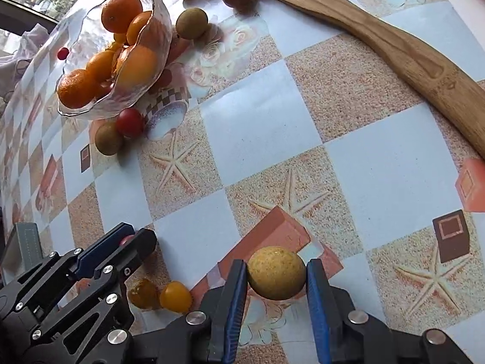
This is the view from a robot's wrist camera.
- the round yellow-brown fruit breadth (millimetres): 24
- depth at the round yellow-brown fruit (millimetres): 105
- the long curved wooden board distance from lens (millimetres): 117
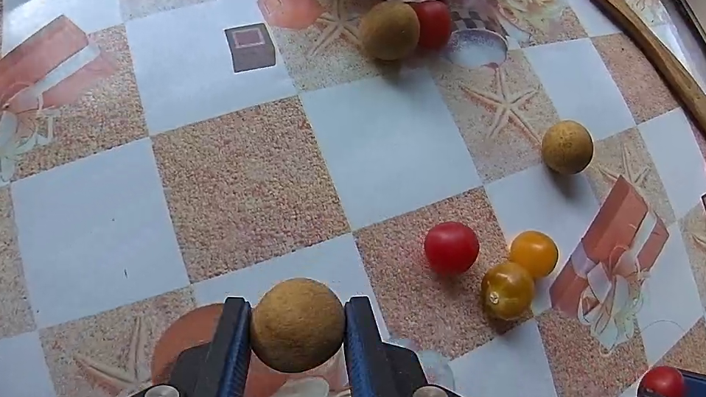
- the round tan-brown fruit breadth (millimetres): 24
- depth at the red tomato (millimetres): 168
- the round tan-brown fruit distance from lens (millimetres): 108
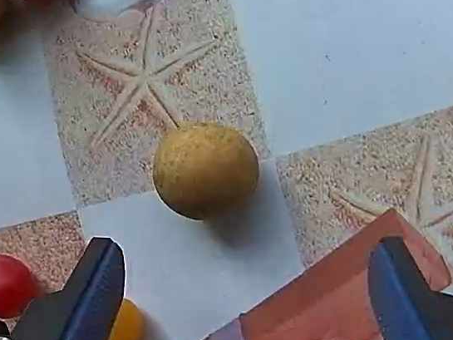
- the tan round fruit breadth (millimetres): 28
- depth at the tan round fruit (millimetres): 126
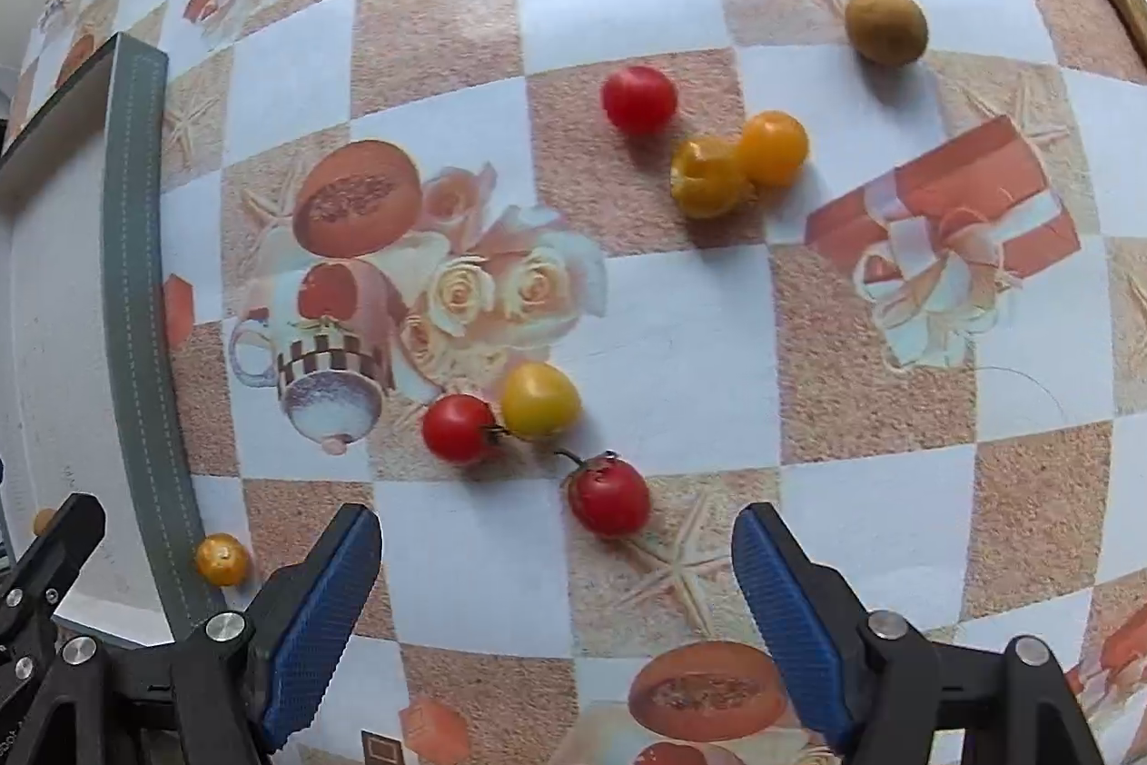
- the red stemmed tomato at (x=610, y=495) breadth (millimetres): 22
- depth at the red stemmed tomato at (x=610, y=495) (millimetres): 145
